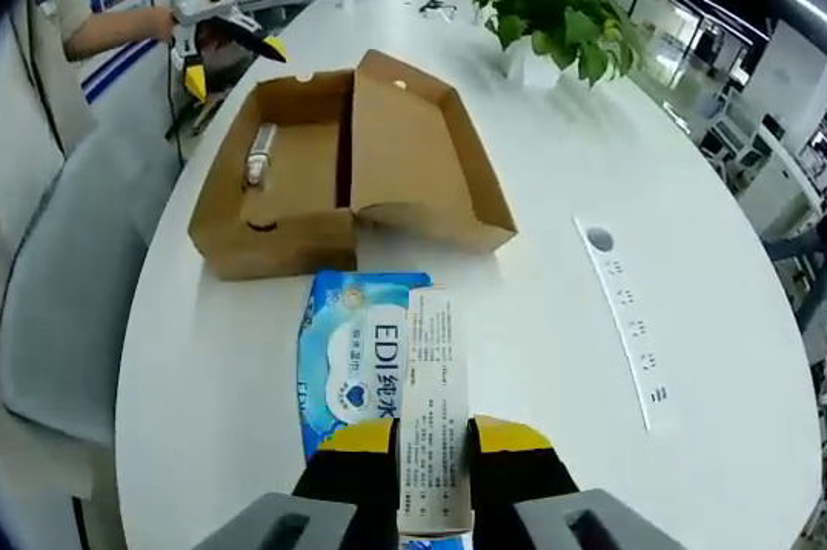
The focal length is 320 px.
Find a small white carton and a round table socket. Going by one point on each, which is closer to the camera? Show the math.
Small white carton: pixel (434, 423), depth: about 11.3 cm
Round table socket: pixel (601, 240), depth: about 38.5 cm
Depths: 11.3 < 38.5
Answer: small white carton
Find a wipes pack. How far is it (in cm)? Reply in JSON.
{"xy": [354, 367], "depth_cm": 23.5}
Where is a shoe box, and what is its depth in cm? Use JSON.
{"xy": [342, 168], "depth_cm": 39.3}
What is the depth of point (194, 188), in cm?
35.8
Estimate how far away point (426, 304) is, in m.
0.156
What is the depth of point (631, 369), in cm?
29.4
